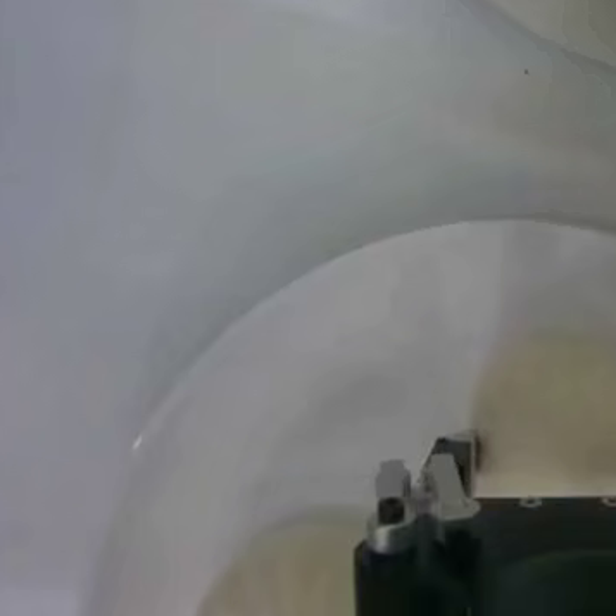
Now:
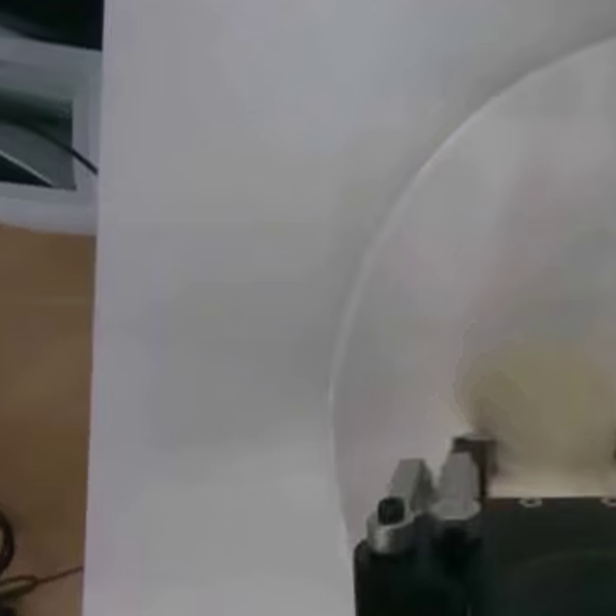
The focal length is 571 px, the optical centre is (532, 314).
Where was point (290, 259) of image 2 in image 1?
[90, 391]
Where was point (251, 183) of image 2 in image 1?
[56, 311]
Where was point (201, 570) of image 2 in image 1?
out of view
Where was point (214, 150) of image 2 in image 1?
[21, 274]
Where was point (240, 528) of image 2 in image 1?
out of view
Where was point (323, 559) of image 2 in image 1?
out of view
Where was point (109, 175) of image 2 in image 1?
out of view
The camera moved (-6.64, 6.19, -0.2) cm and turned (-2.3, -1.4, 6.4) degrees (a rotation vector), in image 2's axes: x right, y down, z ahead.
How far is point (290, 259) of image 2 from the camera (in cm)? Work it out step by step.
In image 1: (90, 391)
Lens distortion: too large to triangulate
Estimated depth ≈ 22.6 cm
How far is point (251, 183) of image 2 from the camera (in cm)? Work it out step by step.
In image 1: (56, 311)
Lens distortion: too large to triangulate
Estimated depth ≈ 22.3 cm
